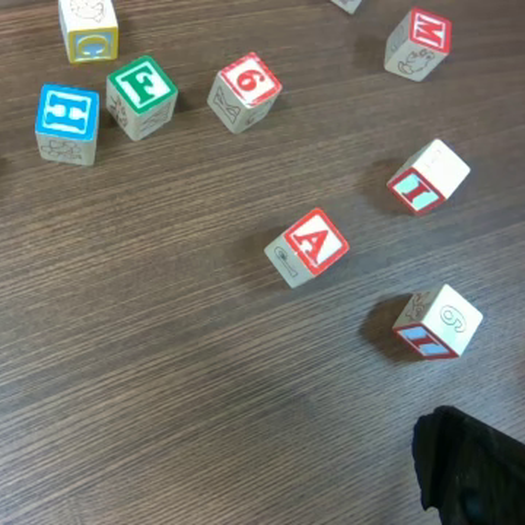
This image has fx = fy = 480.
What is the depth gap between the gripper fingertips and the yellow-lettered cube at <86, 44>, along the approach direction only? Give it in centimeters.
23.9cm.

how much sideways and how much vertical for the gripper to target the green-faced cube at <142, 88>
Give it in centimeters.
3.2cm to the left, 4.4cm up.

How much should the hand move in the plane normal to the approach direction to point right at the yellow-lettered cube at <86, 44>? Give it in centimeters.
6.7cm to the left, 6.6cm up.

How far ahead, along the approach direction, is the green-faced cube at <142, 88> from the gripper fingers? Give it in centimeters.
21.0cm.

